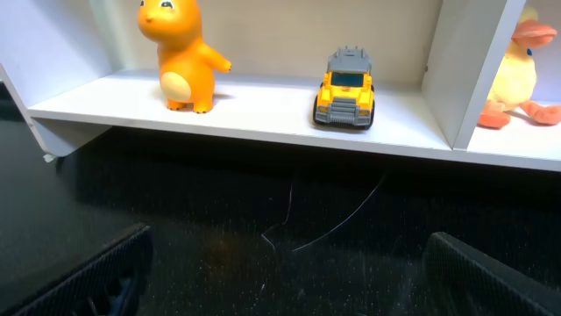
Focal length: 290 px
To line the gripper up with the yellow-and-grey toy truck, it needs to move six centimetres right.
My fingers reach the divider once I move seventeen centimetres right, three centimetres up and twenty-two centimetres forward.
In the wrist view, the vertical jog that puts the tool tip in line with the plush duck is three centimetres up.
